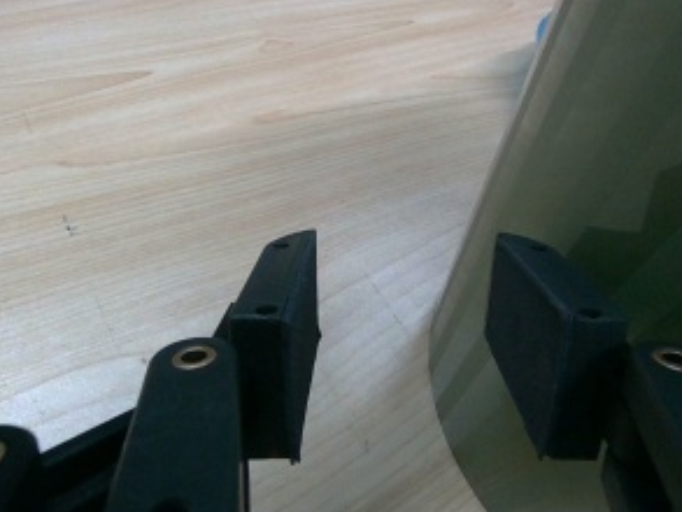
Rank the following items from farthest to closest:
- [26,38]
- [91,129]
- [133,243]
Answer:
[26,38] → [91,129] → [133,243]

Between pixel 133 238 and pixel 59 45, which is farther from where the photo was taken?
pixel 59 45

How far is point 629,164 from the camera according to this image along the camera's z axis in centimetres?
7.8

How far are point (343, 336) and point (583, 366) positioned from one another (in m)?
0.126

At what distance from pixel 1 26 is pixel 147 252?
172mm

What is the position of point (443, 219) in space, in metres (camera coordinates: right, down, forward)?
(0.048, -0.017, 0.236)

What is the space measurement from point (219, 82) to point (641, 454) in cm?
25.7

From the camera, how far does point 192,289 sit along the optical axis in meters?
0.195

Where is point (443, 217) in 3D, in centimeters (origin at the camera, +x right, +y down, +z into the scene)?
(4.9, -1.8, 23.7)

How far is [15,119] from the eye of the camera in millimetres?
232

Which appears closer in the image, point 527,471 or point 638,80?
point 638,80

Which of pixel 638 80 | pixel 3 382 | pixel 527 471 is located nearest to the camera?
pixel 638 80

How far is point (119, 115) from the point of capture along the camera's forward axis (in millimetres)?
244

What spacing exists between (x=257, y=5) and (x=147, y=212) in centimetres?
17.8

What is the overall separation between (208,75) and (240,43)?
0.037m

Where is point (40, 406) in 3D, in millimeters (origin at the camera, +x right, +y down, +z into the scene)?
(-96, 48, 163)

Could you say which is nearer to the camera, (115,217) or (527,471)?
(527,471)

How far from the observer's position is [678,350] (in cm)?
6.9

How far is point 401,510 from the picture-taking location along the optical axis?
0.526ft

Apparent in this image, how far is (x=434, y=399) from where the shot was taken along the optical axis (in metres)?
0.183

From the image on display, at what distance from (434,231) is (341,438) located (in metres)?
0.104

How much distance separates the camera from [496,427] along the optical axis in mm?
146

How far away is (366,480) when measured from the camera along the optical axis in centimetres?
16.4
